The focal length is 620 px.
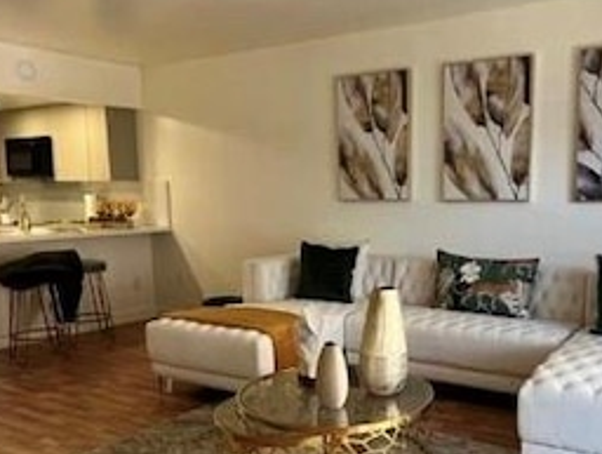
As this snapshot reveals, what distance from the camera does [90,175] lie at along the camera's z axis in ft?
21.5

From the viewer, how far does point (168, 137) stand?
21.5 ft

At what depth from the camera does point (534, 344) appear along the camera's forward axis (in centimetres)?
332

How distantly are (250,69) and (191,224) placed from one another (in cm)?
165

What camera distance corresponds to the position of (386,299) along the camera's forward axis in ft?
9.03

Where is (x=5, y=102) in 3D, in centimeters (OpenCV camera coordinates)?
(-271, -111, 646)

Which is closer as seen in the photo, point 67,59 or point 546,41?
point 546,41

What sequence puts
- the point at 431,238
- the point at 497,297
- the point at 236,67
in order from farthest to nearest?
the point at 236,67
the point at 431,238
the point at 497,297

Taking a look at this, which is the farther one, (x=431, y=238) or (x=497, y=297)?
(x=431, y=238)

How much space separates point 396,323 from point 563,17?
2577mm

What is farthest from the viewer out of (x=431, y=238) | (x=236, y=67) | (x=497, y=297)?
(x=236, y=67)

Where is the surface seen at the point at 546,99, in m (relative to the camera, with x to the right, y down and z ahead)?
(1.68, -0.84, 4.15)

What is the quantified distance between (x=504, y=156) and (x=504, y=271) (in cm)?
86

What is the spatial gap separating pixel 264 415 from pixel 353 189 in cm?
288

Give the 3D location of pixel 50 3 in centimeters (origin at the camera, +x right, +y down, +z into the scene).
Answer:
(-158, -141, 450)

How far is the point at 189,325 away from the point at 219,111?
2715mm

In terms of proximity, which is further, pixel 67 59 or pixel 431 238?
pixel 67 59

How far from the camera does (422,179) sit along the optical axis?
4.76 m

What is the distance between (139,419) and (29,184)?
4.07m

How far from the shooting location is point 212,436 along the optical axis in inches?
130

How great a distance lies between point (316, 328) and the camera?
9.64ft

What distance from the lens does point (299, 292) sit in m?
4.84

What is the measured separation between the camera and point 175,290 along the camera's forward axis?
6.73 meters
